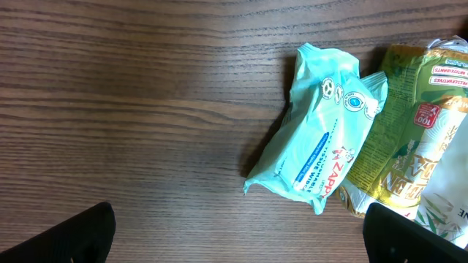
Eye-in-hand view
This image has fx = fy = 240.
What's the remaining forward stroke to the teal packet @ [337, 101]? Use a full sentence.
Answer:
The teal packet @ [337, 101] lies ahead of the gripper tips, along the gripper axis, by 8.2 centimetres.
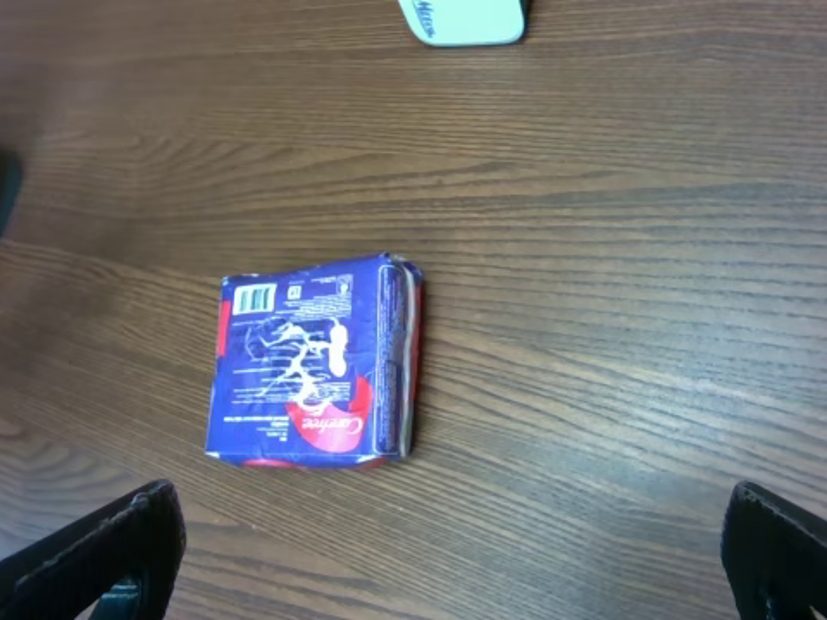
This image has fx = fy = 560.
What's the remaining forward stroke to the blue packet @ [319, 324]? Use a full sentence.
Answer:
The blue packet @ [319, 324] lies ahead of the gripper tips, along the gripper axis, by 22.4 centimetres.
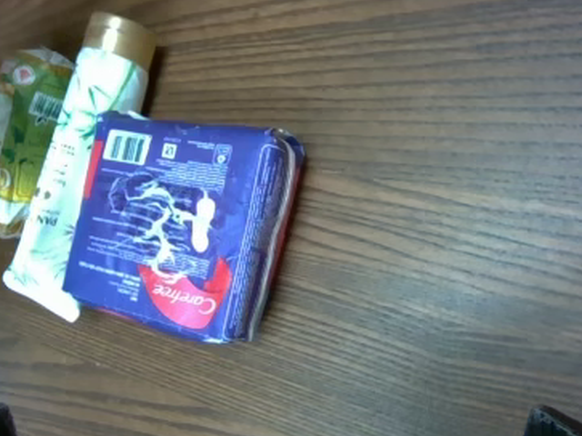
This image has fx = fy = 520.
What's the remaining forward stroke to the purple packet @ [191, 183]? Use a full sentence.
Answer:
The purple packet @ [191, 183] lies ahead of the gripper tips, along the gripper axis, by 20.8 centimetres.
